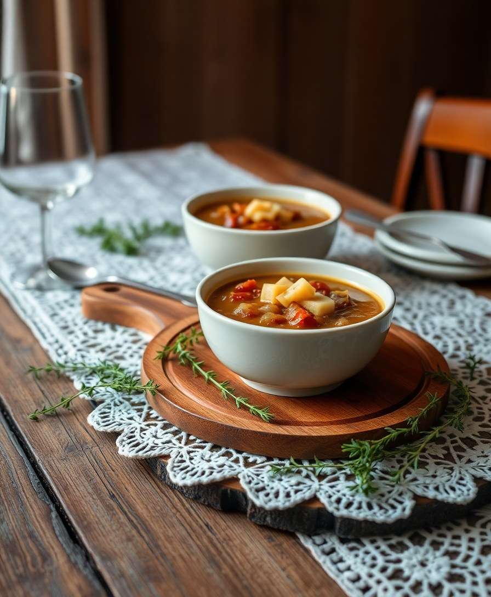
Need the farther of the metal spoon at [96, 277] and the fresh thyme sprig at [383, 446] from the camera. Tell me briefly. The metal spoon, by depth.
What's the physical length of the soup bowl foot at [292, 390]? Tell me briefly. 6.8 centimeters, roughly.
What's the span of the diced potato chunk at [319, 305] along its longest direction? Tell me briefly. About 2.4 centimeters, I think.
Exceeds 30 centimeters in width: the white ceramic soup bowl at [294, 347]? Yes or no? No.
